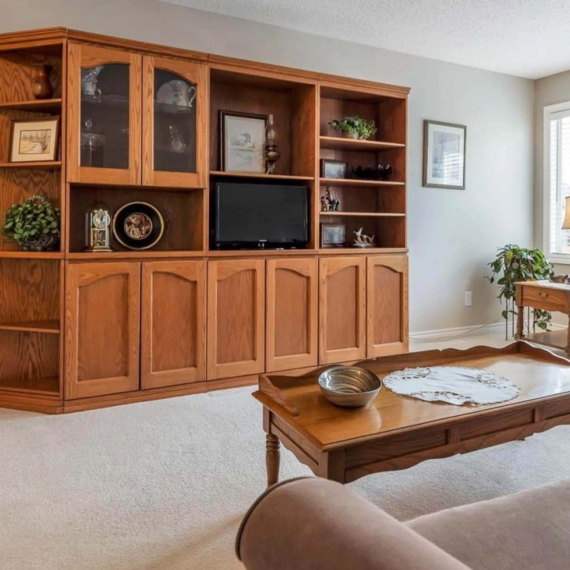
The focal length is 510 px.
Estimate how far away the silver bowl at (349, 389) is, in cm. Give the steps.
Opposite edges: (317, 381), (381, 386)
Actual size ≈ 22.8 cm
Size in pixels = √((381 - 317)² + (386 - 381)²) = 64 px
Depth = focal length · actual size / size in pixels = 510 · 22.8 / 64 = 181.7 cm
